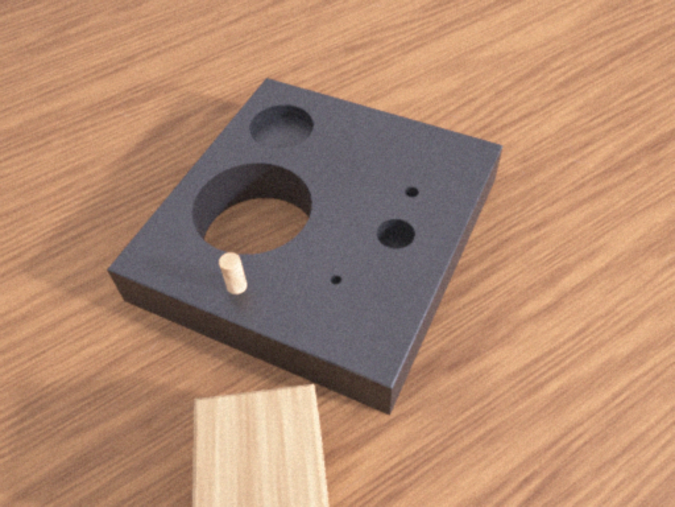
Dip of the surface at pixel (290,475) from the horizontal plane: 0 degrees
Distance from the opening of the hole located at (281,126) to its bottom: 0.7 cm
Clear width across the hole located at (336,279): 0.4 cm
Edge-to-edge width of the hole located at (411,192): 0.6 cm
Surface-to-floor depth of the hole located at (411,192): 0.5 cm
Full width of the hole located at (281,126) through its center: 3.0 cm
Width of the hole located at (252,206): 5.0 cm
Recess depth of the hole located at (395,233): 1.0 cm
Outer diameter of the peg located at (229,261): 0.8 cm
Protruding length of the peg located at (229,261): 1.6 cm
